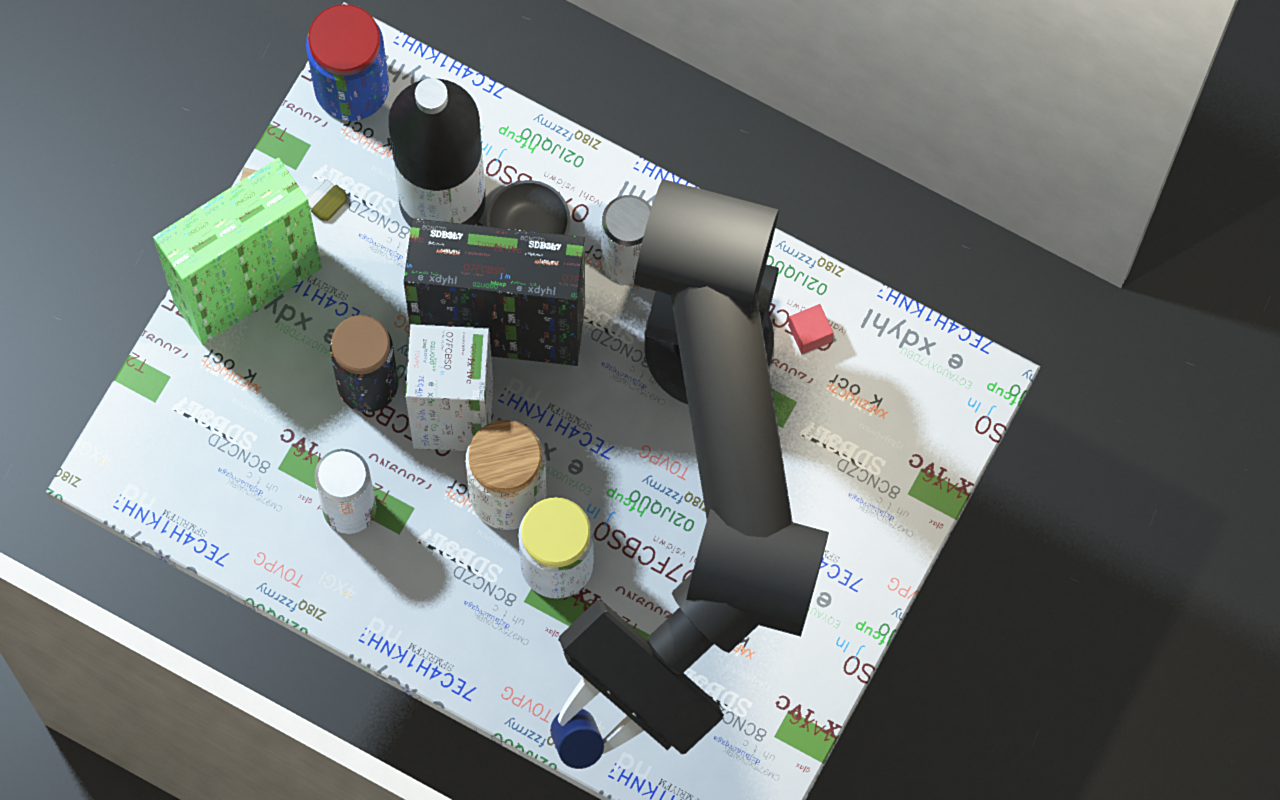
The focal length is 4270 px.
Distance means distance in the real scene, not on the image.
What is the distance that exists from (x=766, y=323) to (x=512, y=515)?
0.32 m

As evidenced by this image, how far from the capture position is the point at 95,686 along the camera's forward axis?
428.2 cm

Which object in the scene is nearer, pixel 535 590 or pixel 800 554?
pixel 800 554

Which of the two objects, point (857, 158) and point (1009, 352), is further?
point (857, 158)

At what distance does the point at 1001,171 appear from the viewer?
4.79 m

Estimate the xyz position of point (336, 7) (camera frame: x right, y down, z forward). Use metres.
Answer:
(-0.300, -0.387, 4.215)

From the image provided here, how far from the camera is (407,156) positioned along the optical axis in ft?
13.38

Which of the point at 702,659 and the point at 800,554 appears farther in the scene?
the point at 702,659

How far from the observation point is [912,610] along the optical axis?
482.5cm

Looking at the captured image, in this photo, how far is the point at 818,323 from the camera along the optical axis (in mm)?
4245

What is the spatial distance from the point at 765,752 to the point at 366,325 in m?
0.57

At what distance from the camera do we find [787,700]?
4.17m

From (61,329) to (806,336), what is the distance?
1.06m

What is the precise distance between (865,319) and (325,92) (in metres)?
0.59

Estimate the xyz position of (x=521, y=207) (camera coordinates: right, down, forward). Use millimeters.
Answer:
(-120, -194, 4306)

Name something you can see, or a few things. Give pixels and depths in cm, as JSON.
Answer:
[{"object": "can", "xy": [345, 491], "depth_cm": 408.9}, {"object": "bottle", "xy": [437, 153], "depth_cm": 406.6}]

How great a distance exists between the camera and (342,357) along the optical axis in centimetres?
411.3

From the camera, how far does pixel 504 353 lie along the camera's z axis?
4251 millimetres
